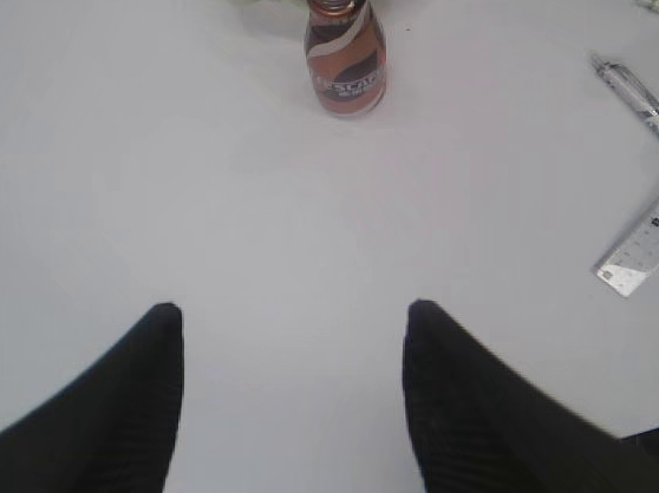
(1) fingertips to the white pen at (626, 85), forward component along the gripper's pointing direction only (metres)? A rough figure will do.
Solution: 0.33
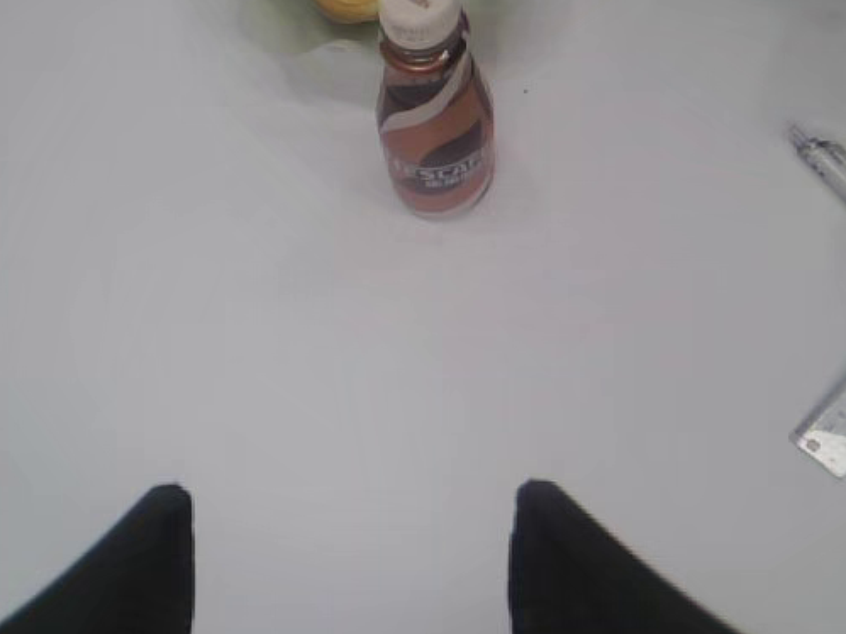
(2) fingertips to the white pen at (840, 172), forward component along the gripper's pointing direction only (metres)? A rough figure will do.
Solution: 0.33
